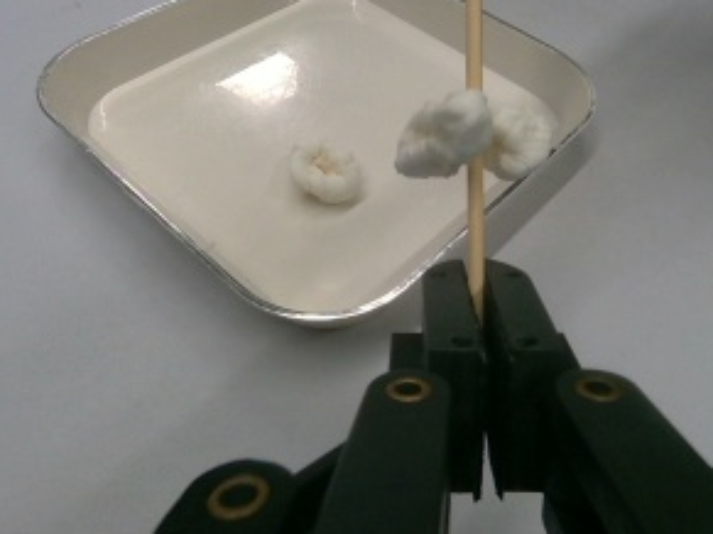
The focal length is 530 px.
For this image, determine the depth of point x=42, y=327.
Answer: 6.1 in
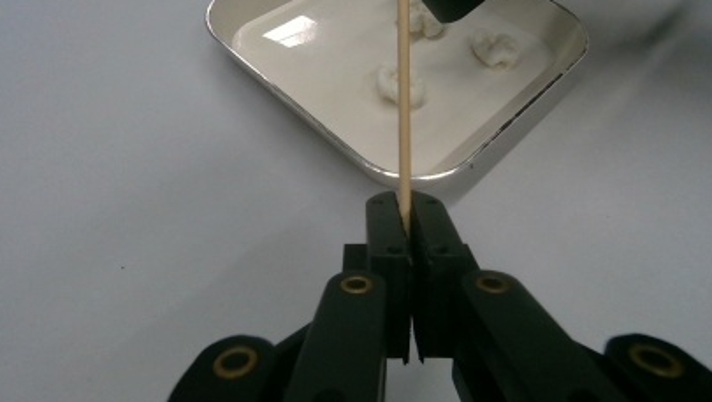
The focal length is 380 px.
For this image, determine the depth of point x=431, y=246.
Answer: 3.0 in
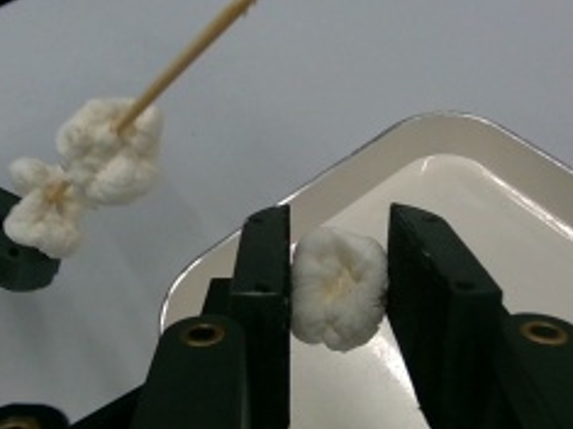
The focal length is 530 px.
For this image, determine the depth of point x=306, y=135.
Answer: 9.9 in
